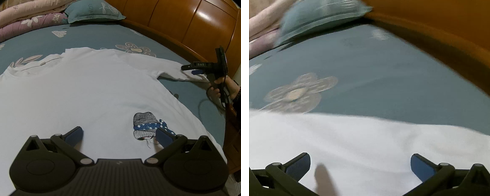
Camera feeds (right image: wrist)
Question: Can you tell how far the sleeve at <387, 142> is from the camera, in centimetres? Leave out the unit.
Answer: 14.6

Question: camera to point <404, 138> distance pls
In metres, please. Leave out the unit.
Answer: 0.147

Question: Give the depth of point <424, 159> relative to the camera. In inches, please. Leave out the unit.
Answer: 4.1

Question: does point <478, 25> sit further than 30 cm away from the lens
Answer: nope

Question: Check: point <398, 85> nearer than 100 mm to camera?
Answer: nope

